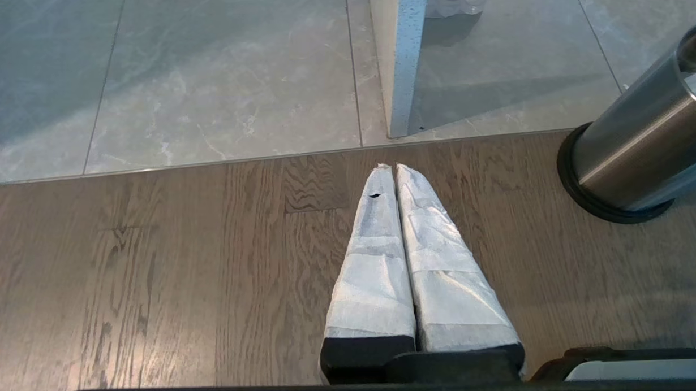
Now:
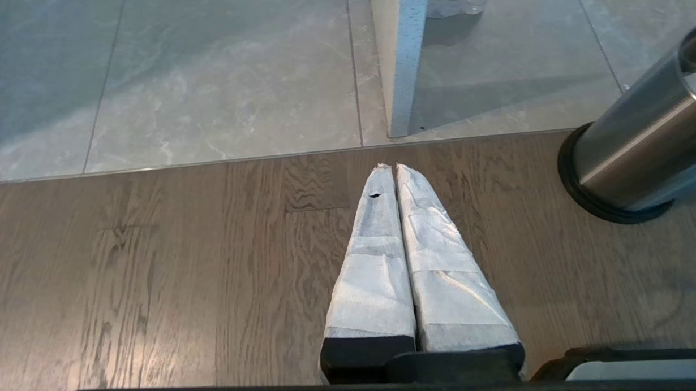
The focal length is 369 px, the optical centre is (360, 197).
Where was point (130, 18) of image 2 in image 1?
[130, 19]
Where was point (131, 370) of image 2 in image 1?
[131, 371]
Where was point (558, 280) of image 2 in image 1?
[557, 280]
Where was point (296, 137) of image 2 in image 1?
[296, 137]
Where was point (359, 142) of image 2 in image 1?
[358, 142]
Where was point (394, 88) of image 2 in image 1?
[393, 89]
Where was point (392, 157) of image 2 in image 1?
[392, 157]
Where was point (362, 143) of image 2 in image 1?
[361, 144]
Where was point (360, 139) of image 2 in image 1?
[360, 139]
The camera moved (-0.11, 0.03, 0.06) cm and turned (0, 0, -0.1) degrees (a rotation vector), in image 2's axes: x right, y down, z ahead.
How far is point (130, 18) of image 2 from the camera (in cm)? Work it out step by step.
Match in image 1: (130, 19)
Lens distortion: small
Corrected for the turn = (130, 19) rotated by (0, 0, 0.1) degrees = (130, 19)
Disparity in y = 19 - 18 = 1 px, too small to triangulate
Depth ≈ 98.9 cm
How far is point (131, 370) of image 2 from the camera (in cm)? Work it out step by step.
Match in image 1: (131, 371)
Lens distortion: small
Corrected for the turn = (131, 371) rotated by (0, 0, 0.1) degrees = (131, 371)
Disparity in y = 371 - 370 = 1 px, too small to triangulate
Depth ≈ 64.8 cm
